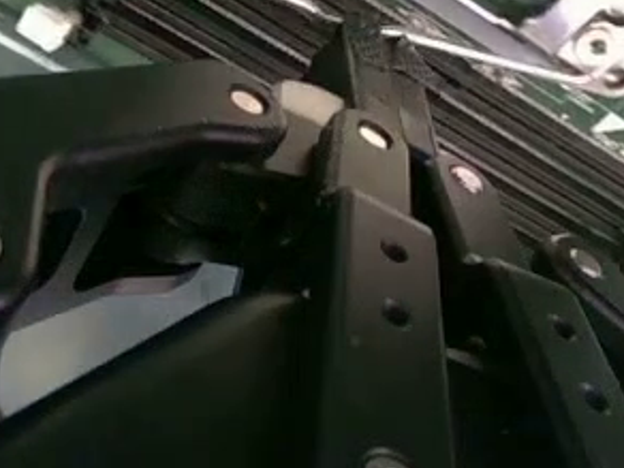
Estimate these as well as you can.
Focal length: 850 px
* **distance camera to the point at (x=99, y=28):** 7 in
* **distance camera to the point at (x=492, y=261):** 4 in
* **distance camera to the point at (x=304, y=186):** 4 in
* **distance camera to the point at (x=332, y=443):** 3 in
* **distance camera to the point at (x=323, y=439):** 3 in
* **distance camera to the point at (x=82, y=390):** 3 in
